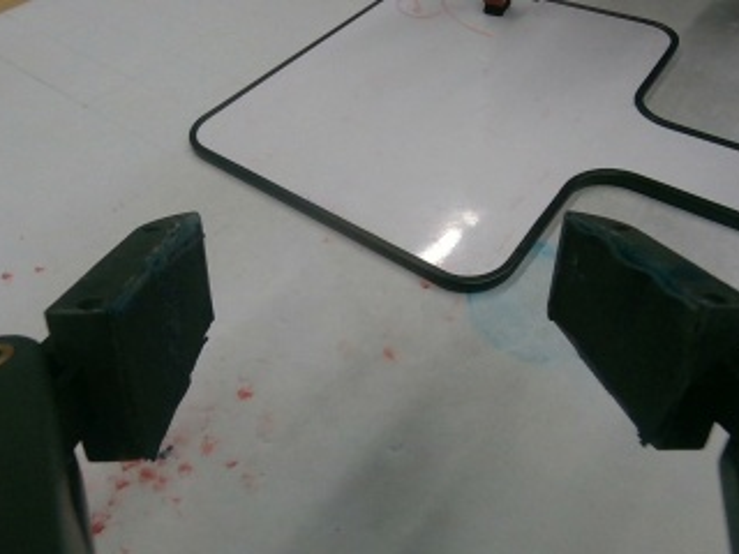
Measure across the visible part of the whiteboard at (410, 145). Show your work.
Physical span ~ 22.7 cm
Edge pixels: (195, 145), (737, 145)
Apparent span = 737 - 195 = 542 px
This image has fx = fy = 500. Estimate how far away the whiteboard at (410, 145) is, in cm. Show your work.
Depth = focal length * physical span / apparent span = 500 * 22.7 / 542 = 20.9 cm
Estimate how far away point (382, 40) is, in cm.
27.2
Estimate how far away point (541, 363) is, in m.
0.151
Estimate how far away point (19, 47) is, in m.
0.304
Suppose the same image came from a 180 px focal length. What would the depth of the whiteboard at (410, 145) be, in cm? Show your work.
Depth = focal length * physical span / apparent span = 180 * 22.7 / 542 = 7.5 cm
